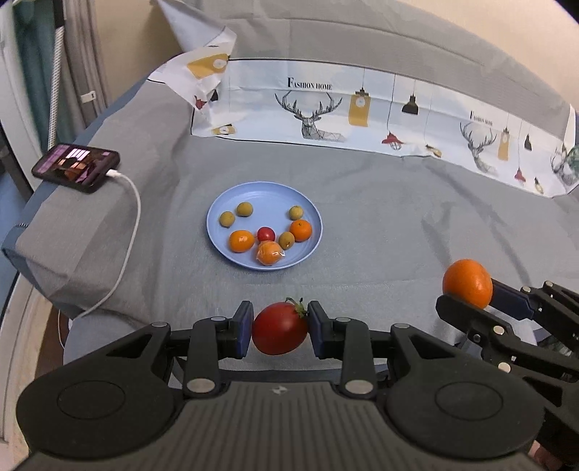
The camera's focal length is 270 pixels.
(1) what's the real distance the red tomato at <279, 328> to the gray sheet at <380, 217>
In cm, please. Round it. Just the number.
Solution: 43
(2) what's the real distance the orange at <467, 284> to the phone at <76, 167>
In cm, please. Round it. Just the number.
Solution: 43
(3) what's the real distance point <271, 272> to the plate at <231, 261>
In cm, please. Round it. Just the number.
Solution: 6
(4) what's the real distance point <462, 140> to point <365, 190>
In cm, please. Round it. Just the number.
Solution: 50
